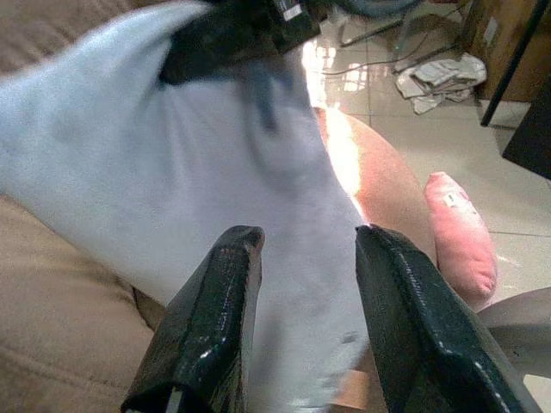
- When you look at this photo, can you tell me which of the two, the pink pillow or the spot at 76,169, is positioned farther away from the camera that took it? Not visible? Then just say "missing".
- the pink pillow
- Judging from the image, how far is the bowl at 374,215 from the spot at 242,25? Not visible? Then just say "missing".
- missing
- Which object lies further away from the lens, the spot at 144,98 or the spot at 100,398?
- the spot at 100,398
